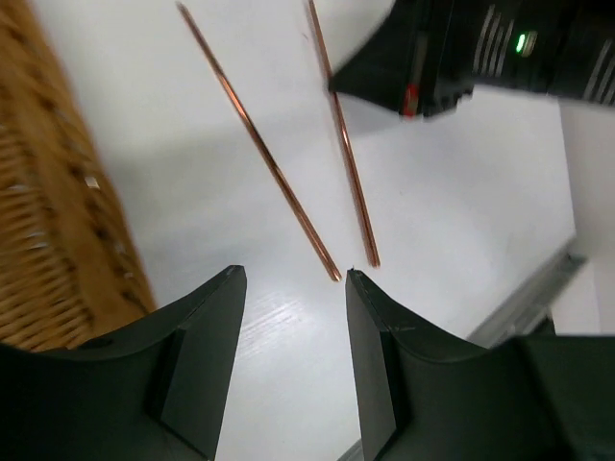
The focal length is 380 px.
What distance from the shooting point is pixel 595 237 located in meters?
0.646

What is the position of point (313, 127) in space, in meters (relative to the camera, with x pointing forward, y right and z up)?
(0.308, 0.005, 0.087)

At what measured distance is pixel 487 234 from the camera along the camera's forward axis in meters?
0.471

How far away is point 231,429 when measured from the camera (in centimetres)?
26.4

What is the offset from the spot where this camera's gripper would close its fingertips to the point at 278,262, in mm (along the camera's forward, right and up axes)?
(138, -16, -5)

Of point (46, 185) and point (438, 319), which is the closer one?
point (46, 185)

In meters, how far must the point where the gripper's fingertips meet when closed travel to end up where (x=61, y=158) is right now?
0.107

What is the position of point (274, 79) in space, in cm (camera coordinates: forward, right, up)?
(28.5, -2.5, 11.7)

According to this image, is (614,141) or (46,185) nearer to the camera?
(46,185)

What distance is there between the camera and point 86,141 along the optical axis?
0.159m

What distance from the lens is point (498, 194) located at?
0.485 metres

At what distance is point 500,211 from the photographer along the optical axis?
0.489m

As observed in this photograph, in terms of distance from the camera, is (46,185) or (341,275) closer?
(46,185)

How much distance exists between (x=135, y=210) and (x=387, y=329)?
191 mm

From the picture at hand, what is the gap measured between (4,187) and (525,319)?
0.598m

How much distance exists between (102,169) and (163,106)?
9.0 centimetres

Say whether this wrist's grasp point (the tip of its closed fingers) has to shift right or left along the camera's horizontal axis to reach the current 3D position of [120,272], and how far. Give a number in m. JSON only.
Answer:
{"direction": "left", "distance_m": 0.077}

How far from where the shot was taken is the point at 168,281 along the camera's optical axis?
0.239 meters

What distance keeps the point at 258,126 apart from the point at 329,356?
195mm

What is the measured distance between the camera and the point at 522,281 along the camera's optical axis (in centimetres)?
52.9

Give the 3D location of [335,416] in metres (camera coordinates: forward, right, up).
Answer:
(0.322, 0.024, -0.157)

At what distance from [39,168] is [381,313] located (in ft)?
0.599

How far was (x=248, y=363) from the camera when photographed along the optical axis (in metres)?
0.273

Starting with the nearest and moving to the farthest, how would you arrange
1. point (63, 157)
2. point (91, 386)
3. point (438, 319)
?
1. point (91, 386)
2. point (63, 157)
3. point (438, 319)

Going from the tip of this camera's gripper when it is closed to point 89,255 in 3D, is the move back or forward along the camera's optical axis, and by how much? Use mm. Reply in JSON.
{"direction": "forward", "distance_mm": 23}

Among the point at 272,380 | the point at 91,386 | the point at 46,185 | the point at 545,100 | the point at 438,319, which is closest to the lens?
the point at 91,386

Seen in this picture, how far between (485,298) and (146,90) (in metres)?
0.433
